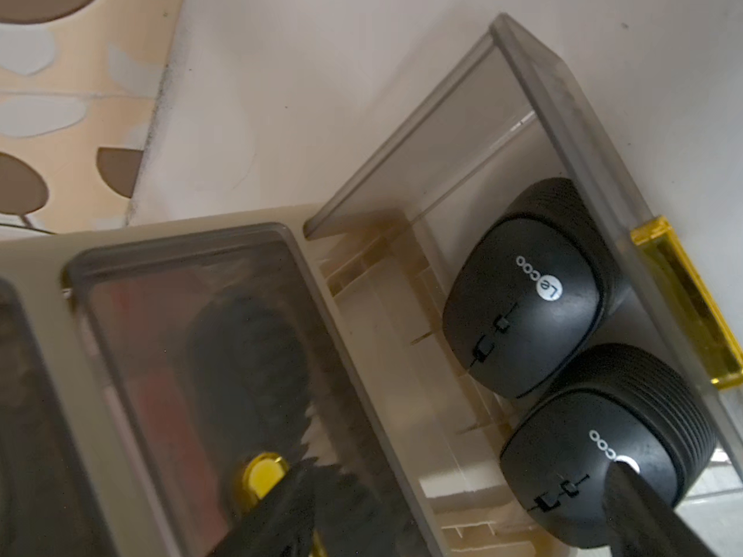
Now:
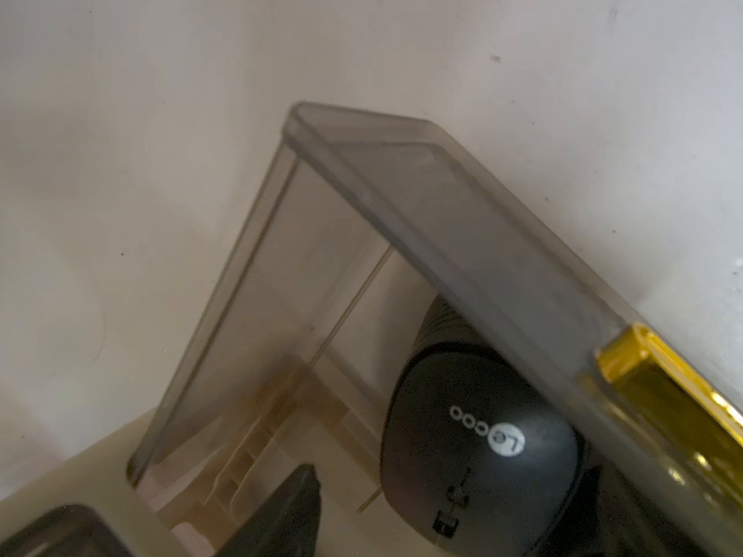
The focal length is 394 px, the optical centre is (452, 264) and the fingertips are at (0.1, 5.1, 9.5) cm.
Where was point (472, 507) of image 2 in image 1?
[508, 334]
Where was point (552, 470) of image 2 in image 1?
[574, 320]
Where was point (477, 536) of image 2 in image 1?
[502, 363]
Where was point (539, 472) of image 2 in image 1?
[565, 319]
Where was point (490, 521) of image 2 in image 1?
[517, 351]
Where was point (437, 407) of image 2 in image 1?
[507, 255]
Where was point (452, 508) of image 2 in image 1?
[494, 333]
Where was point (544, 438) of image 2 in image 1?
[576, 294]
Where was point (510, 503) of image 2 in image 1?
[536, 339]
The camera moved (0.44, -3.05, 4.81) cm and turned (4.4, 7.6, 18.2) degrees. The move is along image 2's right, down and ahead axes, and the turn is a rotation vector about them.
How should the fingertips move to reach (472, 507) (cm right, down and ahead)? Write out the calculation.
Same point in image 1: (508, 334)
Lens distortion: small
Without the rotation = (508, 334) rotated by (-4.4, -7.6, -18.2) degrees = (480, 351)
Shift in y = 351 - 507 = -156 px
Pixels from centre = 351 - 264 = 87 px
Depth = (focal length · move down - pixels from centre · move ahead) / shift = (394 · (-3.05) - 87 · 4.81) / (-156) = (-1201.7 - 418.47) / (-156) = -1620.17 / (-156) = 10.4 cm
Right of the camera ≈ 0.5 cm
Down from the camera ≈ 6.0 cm
Offset = (right, down, depth) - fingertips = (0.5, 6.0, 10.4) - (0.1, 5.1, 9.5) = (0.4, 0.9, 0.9) cm
Between the fingers? maybe
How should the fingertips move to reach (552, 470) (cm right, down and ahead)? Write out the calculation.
Same point in image 1: (574, 320)
Lens distortion: small
Without the rotation = (574, 320) rotated by (-4.4, -7.6, -18.2) degrees = (536, 316)
Shift in y = 316 - 470 = -154 px
Pixels from centre = 316 - 264 = 52 px
Depth = (focal length · move down - pixels from centre · move ahead) / shift = (394 · (-3.05) - 52 · 4.81) / (-154) = (-1201.7 - 250.12) / (-154) = -1451.82 / (-154) = 9.4 cm
Right of the camera ≈ 2.4 cm
Down from the camera ≈ 4.6 cm
Offset = (right, down, depth) - fingertips = (2.4, 4.6, 9.4) - (0.1, 5.1, 9.5) = (2.3, -0.5, -0.1) cm
Between the fingers? maybe
